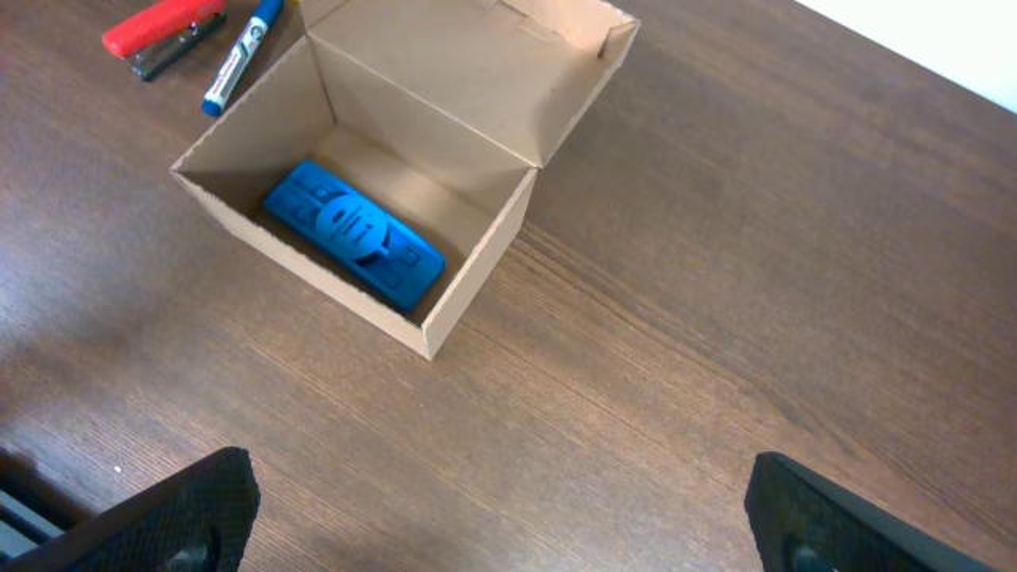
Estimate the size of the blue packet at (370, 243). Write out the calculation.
Real size: about 14.5 cm
Edges: (284, 179), (429, 287)
Size in pixels = sqrt((429 - 284)^2 + (287 - 179)^2) = 181 px
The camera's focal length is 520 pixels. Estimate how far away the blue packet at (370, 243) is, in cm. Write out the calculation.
Distance = focal length * real size / size in pixels = 520 * 14.5 / 181 = 41.7 cm
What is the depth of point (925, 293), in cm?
45.8
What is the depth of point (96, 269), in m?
0.395
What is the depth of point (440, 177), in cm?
43.2
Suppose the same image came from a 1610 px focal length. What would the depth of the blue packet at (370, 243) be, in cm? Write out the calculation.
Distance = focal length * real size / size in pixels = 1610 * 14.5 / 181 = 129.0 cm
